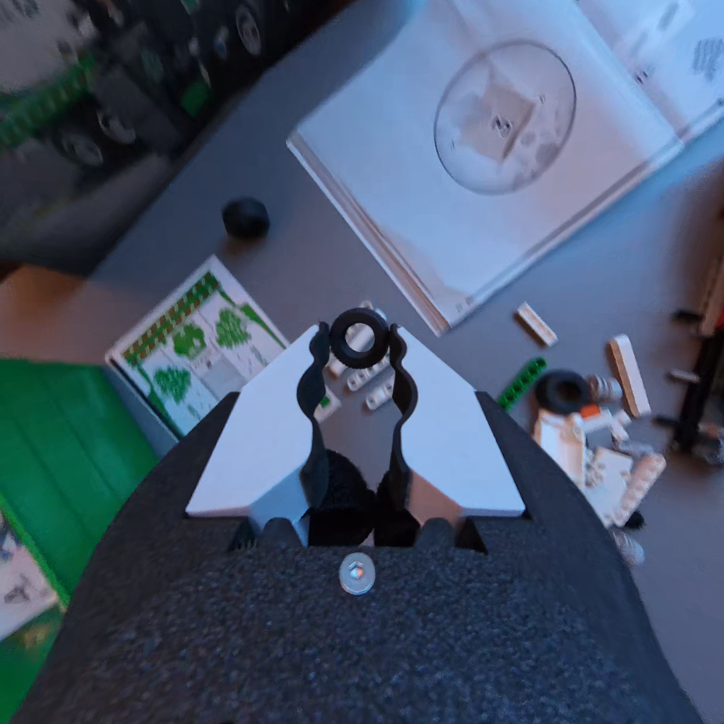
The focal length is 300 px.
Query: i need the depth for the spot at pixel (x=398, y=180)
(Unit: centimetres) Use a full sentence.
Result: From where the picture was taken, the spot at pixel (x=398, y=180) is about 21.3 centimetres away.
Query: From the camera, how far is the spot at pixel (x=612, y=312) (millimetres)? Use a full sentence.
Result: The spot at pixel (x=612, y=312) lies at roughly 213 millimetres from the camera.
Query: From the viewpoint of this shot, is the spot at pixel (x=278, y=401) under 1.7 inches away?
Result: No.
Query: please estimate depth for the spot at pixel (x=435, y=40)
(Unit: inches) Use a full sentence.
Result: The spot at pixel (x=435, y=40) is at a depth of 7.9 inches.
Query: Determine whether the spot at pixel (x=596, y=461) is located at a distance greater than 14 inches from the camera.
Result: No.
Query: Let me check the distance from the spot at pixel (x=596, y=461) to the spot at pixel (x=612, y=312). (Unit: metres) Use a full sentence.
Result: In the real scene, the spot at pixel (x=596, y=461) and the spot at pixel (x=612, y=312) are separated by 0.105 metres, point to point.
